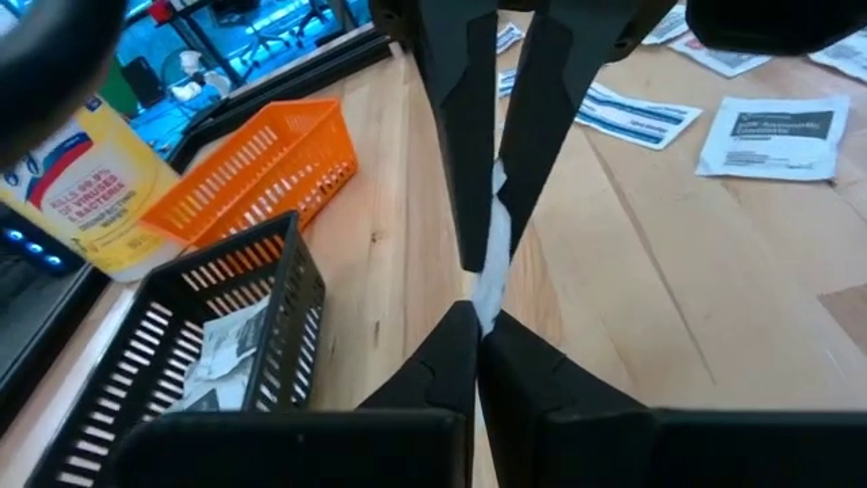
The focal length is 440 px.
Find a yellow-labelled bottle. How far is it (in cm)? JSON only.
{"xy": [81, 190], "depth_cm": 33.8}
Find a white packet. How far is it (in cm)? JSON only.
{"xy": [495, 258], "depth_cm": 9.7}
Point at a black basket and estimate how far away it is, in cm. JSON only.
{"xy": [217, 338], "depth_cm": 26.7}
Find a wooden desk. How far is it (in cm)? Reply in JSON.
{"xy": [650, 298], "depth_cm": 18.2}
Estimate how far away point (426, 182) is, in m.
0.312
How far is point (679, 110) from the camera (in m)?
0.251
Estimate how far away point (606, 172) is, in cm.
24.2
